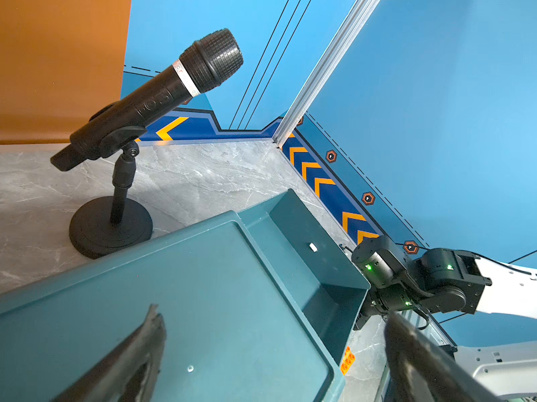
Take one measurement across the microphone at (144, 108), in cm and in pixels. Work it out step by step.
True size ≈ 23.1 cm
Edges: (60, 170), (236, 42)
Size in pixels = √((236 - 60)² + (170 - 42)²) = 218 px
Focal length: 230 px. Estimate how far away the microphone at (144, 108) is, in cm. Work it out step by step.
Depth = focal length × true size / size in pixels = 230 × 23.1 / 218 = 24.4 cm
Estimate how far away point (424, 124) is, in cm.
64.4
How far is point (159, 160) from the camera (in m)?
0.53
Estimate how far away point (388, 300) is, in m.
0.38
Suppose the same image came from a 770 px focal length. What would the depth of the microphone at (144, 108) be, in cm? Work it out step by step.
Depth = focal length × true size / size in pixels = 770 × 23.1 / 218 = 81.6 cm
